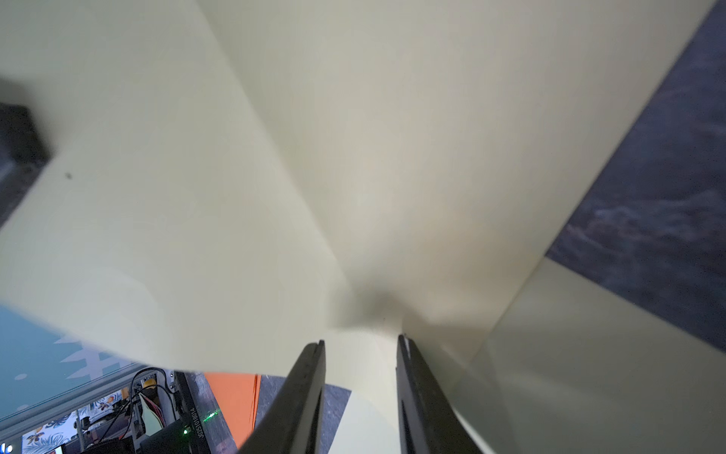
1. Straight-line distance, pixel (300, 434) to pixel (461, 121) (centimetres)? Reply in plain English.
Somewhere around 9.3 centimetres.
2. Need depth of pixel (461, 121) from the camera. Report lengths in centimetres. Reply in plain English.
The depth is 7.1 centimetres.
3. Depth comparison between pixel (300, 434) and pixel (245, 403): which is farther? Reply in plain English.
Probably pixel (245, 403).
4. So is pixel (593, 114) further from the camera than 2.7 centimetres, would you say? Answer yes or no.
Yes
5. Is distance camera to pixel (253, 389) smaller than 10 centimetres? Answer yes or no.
No
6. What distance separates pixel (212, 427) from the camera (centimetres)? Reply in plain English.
I'd estimate 33.3 centimetres.
